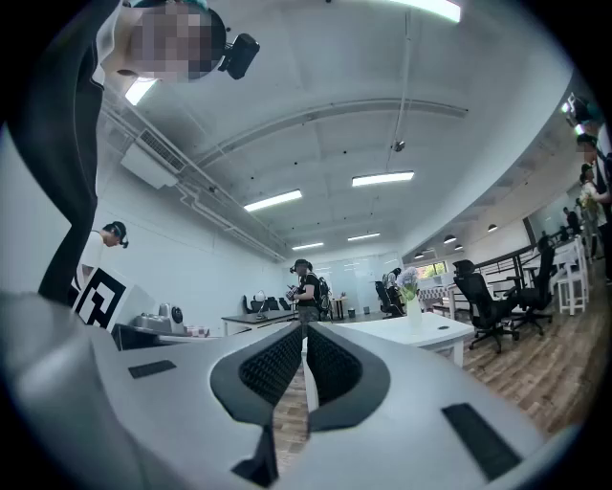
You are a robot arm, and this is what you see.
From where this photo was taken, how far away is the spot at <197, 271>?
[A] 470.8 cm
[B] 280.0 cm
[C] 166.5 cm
B
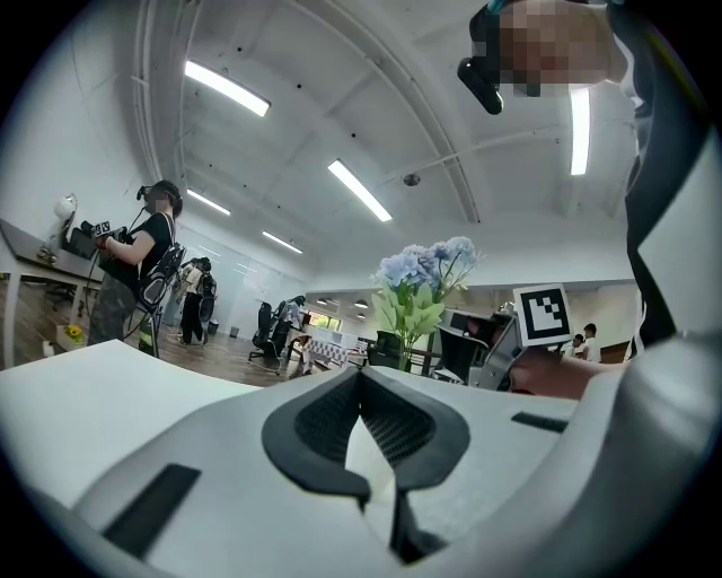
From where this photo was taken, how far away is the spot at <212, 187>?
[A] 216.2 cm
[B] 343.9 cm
B
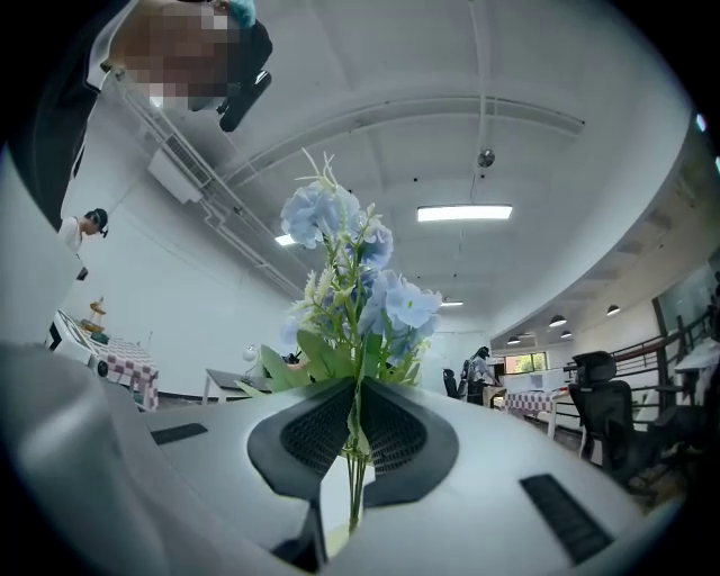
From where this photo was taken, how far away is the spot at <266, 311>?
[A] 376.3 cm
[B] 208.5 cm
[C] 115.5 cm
A
